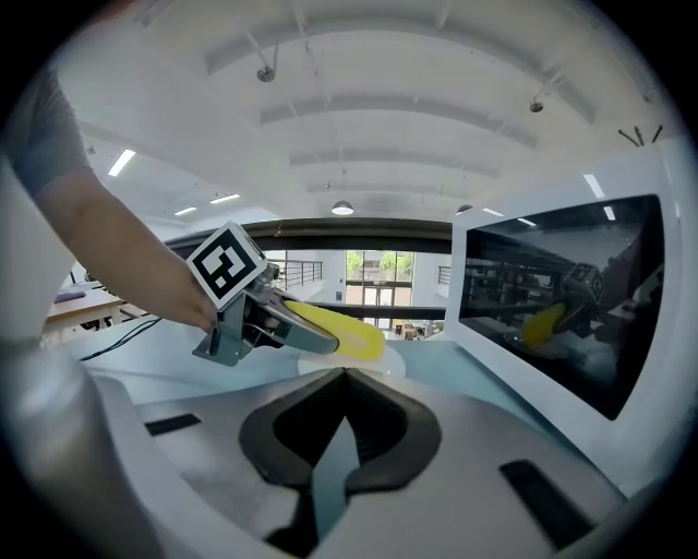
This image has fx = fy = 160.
Input: Which one's nearer, pixel (366, 180) or pixel (347, 167)?
Output: pixel (347, 167)
Input: Looking at this photo, what's the depth of pixel (442, 155)? In feet, please. Roughly is fine. Digits only.
Output: 10
Input: Taking 2 ft as the threshold, is pixel (436, 358) beyond it from the camera?
Output: No
Input: What's the depth to pixel (283, 179)? In feet, please. Roughly is fine. Digits only.
Output: 12
